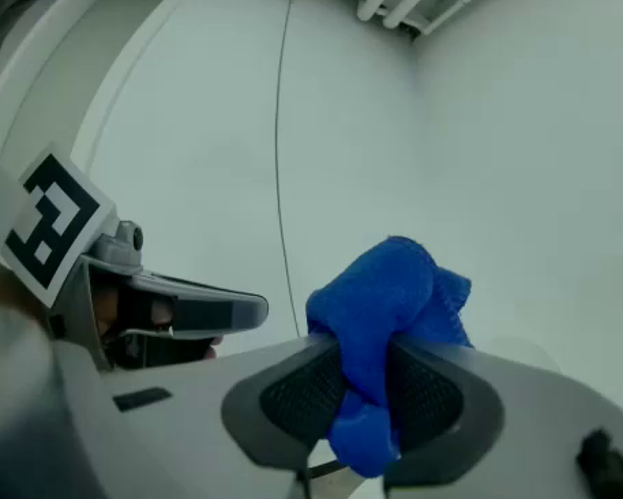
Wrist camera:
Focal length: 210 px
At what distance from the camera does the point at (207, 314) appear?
That's 12.8cm.

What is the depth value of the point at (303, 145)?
Approximately 76.4cm.

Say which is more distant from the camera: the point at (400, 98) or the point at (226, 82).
The point at (400, 98).

